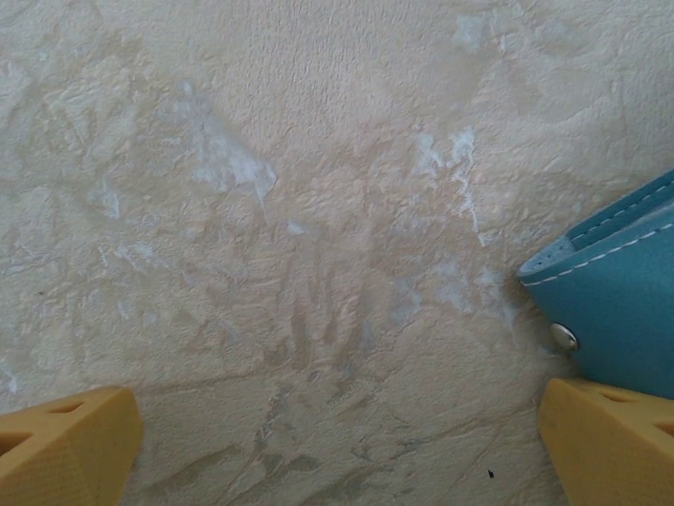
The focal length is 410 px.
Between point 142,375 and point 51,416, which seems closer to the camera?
point 51,416

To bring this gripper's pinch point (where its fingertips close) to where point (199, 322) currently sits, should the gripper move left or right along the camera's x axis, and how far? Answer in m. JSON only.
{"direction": "left", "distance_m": 0.033}

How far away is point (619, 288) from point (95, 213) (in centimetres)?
11.6

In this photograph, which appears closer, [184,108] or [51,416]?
[51,416]

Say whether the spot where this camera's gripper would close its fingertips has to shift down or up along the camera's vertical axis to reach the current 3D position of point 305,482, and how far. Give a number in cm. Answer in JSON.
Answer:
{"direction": "down", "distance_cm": 2.0}

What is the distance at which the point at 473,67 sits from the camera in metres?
0.098

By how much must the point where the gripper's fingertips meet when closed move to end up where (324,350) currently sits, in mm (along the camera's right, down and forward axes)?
(-3, -11, 2)

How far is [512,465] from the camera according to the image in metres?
0.093

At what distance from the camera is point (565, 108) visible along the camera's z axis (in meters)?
0.096

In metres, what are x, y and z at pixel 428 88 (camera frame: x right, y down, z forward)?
(0.023, -0.039, 0.098)

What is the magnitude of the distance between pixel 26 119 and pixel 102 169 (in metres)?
0.024

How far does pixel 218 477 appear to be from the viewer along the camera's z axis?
0.096 m

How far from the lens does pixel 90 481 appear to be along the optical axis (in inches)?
3.07

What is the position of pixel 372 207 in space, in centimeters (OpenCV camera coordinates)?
(0.9, -1.0, 9.7)

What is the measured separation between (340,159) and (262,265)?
31 millimetres

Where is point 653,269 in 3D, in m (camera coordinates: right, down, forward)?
(0.058, 0.003, 0.073)

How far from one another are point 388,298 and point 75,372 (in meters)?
0.078

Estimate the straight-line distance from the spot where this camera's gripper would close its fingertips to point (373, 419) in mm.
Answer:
10

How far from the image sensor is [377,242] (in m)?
0.097

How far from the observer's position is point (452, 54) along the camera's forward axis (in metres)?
0.098

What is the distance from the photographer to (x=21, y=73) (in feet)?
0.339

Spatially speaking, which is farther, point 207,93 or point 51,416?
point 207,93

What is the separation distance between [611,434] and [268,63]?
0.105 meters

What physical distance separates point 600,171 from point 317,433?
0.296 ft

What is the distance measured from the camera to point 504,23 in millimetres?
98
